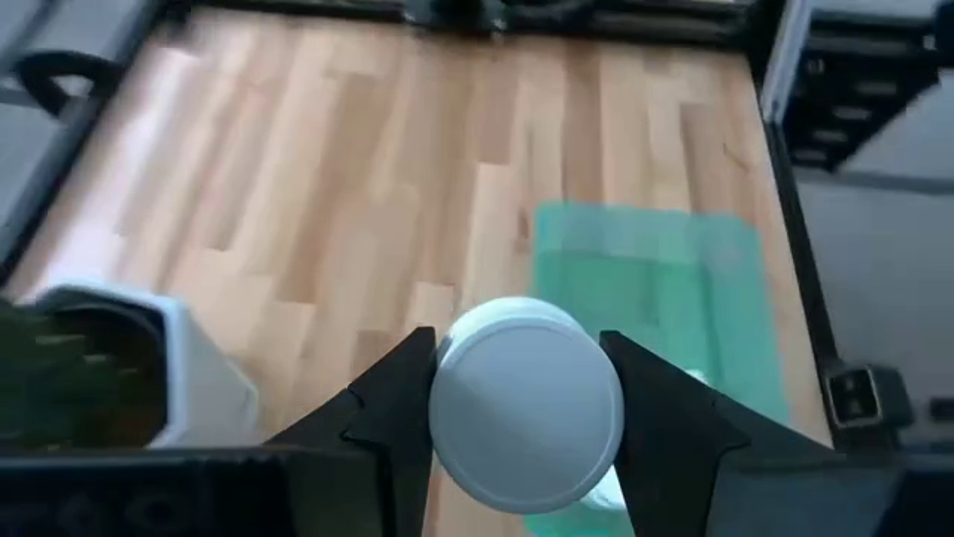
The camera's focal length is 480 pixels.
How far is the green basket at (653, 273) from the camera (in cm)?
44.3
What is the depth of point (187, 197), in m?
0.48
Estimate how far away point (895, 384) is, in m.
0.37
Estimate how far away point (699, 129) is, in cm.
54.5
